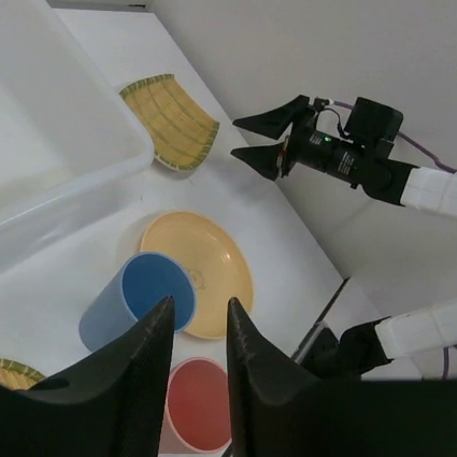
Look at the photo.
If only the left half of the picture were kept, would the blue cup at (148, 277) be cropped out?
no
Viewing this photo on a small screen that starts at the top and scrolls down, which of the blue cup at (148, 277) or the red cup at (197, 428) comes into view first?
the blue cup
Measuring in pixels up from the bottom edge of the photo, is the blue cup at (148, 277) at a lesser height than the red cup at (197, 428)?
no
